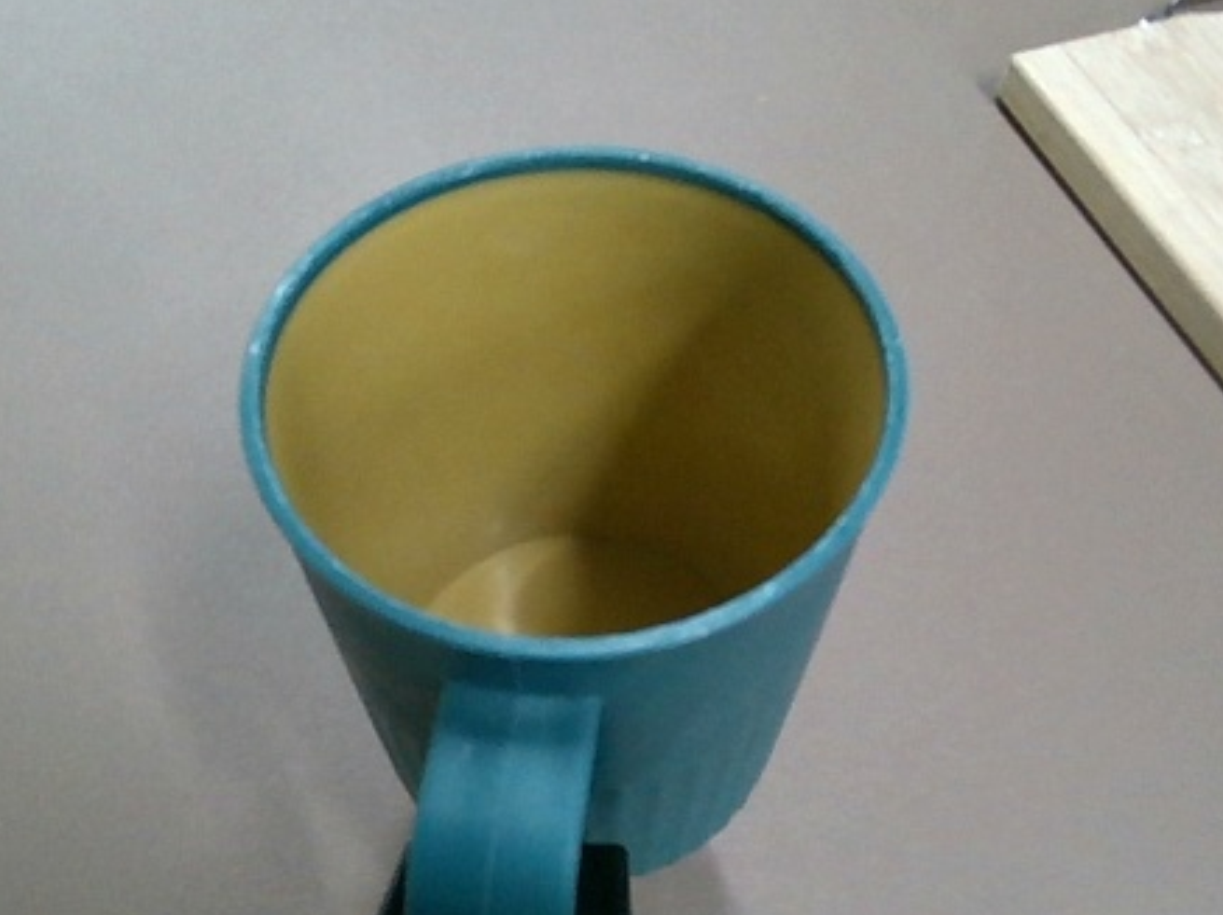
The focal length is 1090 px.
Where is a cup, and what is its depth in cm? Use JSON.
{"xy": [577, 393], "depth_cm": 18.2}
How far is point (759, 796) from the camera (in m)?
0.261
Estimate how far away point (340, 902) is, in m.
0.243
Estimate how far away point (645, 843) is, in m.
0.160
